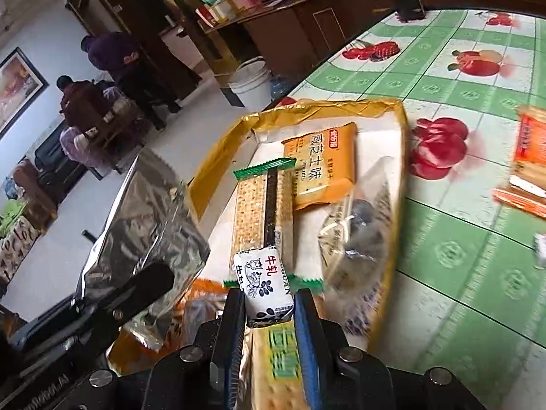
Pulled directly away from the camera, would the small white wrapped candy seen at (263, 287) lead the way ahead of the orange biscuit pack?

No.

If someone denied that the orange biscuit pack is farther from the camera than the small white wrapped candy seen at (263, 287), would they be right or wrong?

Wrong.

